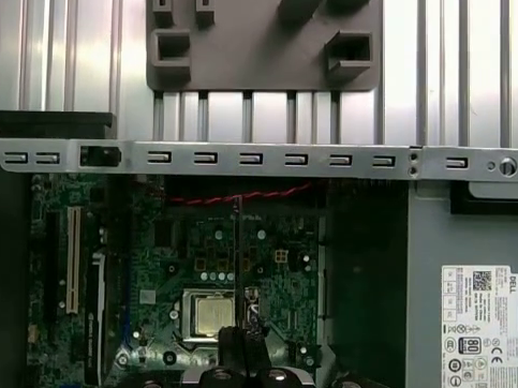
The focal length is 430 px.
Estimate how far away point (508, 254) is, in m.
0.223
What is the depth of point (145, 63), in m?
0.375
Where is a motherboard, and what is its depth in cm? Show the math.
Location: (143, 304)
Opposite edges: (30, 295), (318, 305)
Size in the image = sqrt((318 - 30)^2 + (305 - 295)^2) = 288 px
True size ≈ 24.2 cm
Depth = focal length * true size / size in the image = 430 * 24.2 / 288 = 36.1 cm
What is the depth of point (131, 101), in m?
0.373
